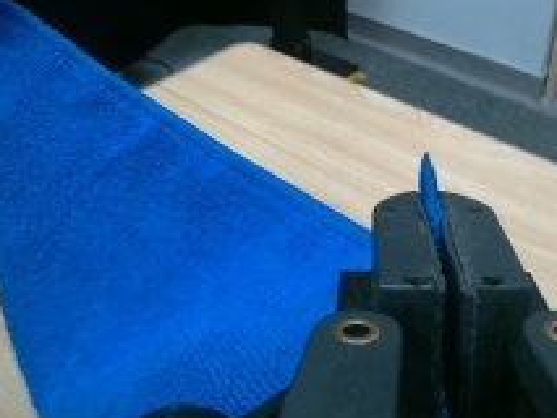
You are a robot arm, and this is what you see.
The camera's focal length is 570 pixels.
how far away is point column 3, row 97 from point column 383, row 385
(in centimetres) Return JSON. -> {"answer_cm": 21.7}
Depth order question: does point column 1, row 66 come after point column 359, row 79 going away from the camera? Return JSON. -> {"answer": false}
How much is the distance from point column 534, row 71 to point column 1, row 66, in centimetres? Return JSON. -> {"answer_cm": 159.6}
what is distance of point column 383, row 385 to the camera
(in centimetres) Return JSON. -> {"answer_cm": 6.0}
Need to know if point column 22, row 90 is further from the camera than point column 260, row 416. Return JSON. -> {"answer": true}
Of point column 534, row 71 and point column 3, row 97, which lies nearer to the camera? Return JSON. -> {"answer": "point column 3, row 97"}
